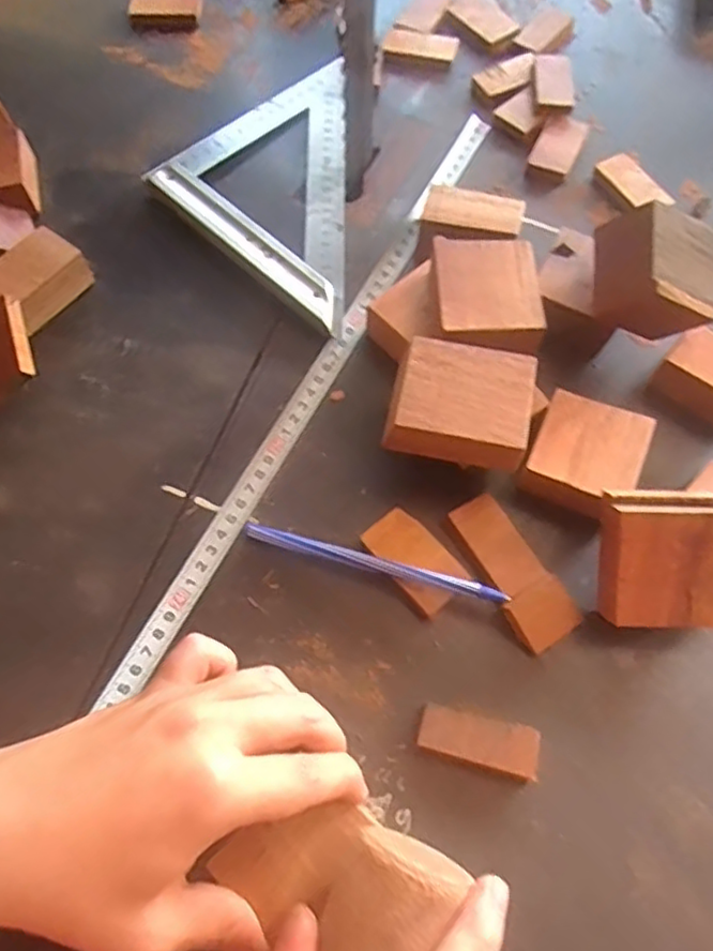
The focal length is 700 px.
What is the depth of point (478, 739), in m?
0.321
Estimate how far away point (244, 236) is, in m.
0.462
